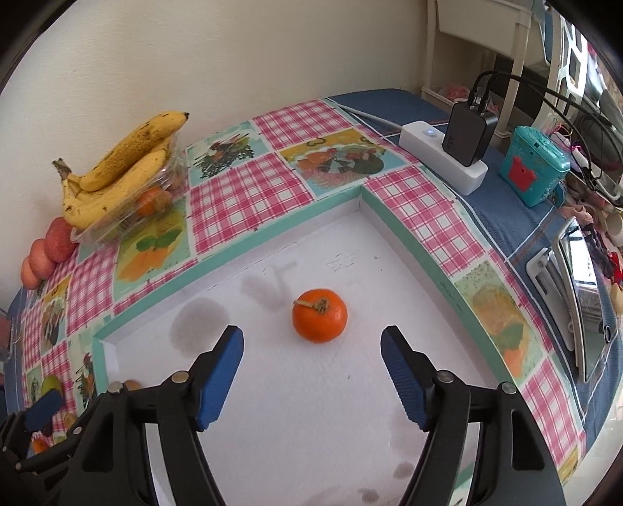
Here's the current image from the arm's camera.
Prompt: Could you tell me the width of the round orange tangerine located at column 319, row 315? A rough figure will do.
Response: About 4 cm.

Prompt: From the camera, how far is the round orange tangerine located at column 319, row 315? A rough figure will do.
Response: About 14 cm.

